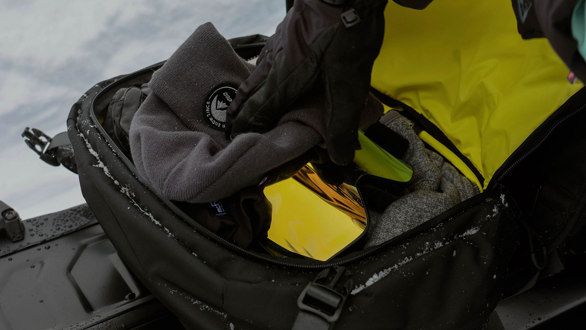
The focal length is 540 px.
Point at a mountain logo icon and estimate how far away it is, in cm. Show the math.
Location: (218, 104)
Edges: (210, 125), (227, 83)
Span in the image = √((227 − 210)² + (125 − 83)²) = 45 px
Physical span ≈ 5.5 cm
Depth = focal length × physical span ÷ span in the image = 540 × 5.5 ÷ 45 = 66.0 cm
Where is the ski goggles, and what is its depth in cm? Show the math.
Location: (328, 205)
Edges: (265, 248), (399, 160)
Span in the image = √((399 − 265)² + (248 − 160)²) = 160 px
Physical span ≈ 19.7 cm
Depth = focal length × physical span ÷ span in the image = 540 × 19.7 ÷ 160 = 66.5 cm
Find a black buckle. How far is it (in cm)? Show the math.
Location: (325, 294)
Edges: (310, 311), (348, 270)
Span in the image = √((348 − 310)² + (311 − 270)²) = 56 px
Physical span ≈ 5.3 cm
Depth = focal length × physical span ÷ span in the image = 540 × 5.3 ÷ 56 = 51.1 cm
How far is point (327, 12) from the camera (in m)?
0.509
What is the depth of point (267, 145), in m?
0.541
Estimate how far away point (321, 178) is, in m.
0.689
